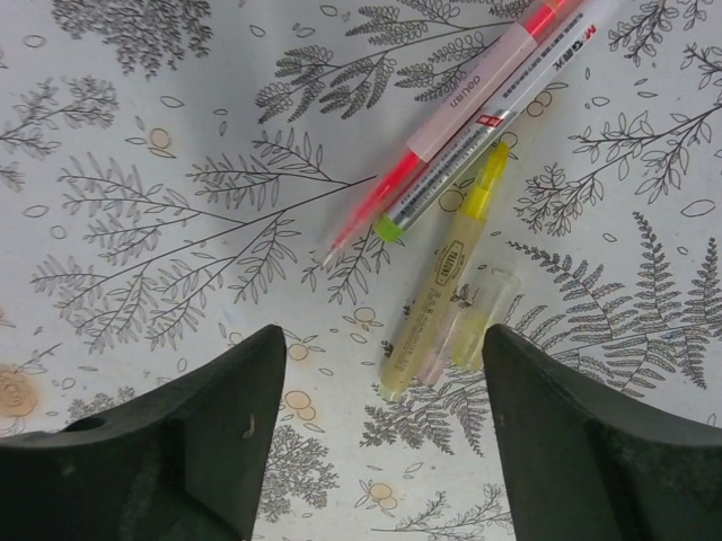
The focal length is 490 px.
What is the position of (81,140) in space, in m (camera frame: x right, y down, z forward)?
(-0.103, -0.048, 0.186)

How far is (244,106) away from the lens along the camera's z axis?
6.75 inches

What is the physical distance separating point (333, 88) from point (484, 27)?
0.170ft

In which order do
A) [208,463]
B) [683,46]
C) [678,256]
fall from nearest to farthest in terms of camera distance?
[208,463], [683,46], [678,256]

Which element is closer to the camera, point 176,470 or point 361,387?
point 176,470

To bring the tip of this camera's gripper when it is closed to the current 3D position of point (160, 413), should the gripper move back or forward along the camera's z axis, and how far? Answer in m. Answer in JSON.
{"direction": "back", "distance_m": 0.067}

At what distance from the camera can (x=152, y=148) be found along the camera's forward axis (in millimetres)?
182

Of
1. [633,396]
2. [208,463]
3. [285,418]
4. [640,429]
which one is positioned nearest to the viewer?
[640,429]

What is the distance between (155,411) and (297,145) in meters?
0.113

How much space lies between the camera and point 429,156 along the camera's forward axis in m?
0.164

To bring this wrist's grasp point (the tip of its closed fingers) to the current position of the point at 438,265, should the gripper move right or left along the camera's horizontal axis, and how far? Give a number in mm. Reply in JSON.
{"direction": "right", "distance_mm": 21}

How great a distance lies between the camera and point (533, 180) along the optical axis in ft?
0.539

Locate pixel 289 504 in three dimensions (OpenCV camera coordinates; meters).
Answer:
(-0.034, 0.113, 0.235)

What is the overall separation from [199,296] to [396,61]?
118mm

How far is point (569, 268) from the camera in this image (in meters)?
0.173

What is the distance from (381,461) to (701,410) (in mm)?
133

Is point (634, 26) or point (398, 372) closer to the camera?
point (634, 26)

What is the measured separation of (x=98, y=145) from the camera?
0.185 metres

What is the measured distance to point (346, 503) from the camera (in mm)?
229

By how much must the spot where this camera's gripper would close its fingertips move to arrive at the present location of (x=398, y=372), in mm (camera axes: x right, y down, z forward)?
(8, 19, 38)

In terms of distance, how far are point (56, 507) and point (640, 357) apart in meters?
0.189

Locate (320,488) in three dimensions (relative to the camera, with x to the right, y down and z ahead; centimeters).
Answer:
(-1.9, 10.2, 22.8)

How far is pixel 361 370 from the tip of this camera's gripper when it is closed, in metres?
0.057

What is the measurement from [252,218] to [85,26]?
0.084 m

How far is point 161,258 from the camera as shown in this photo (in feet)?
0.649

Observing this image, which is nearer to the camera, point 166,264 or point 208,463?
point 208,463

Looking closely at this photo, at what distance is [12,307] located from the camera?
0.716 ft
